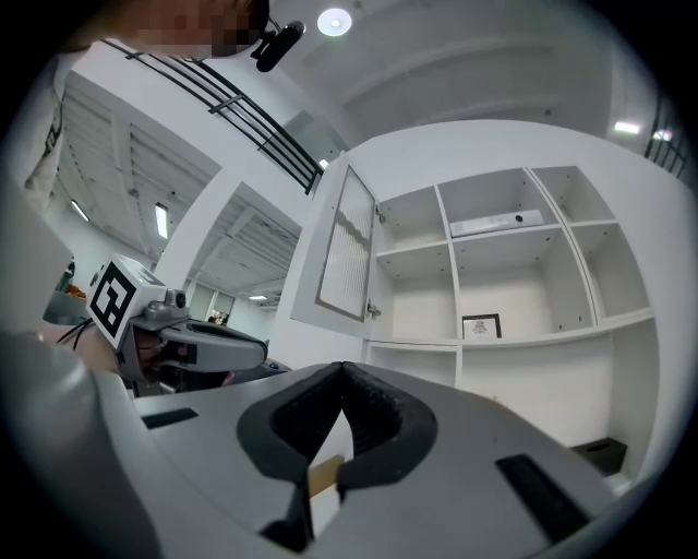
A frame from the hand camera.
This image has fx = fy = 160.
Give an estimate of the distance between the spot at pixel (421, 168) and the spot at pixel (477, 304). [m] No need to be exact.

Best guess: 1.05m.

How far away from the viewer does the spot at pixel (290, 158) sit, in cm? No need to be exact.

Maybe 197cm.

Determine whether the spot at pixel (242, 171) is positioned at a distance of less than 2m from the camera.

yep

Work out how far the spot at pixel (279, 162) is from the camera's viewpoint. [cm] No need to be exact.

Estimated at 176cm.

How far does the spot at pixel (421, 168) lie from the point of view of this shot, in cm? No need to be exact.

It's roughly 103cm from the lens.

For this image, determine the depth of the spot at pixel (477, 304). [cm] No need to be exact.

That's 54cm.

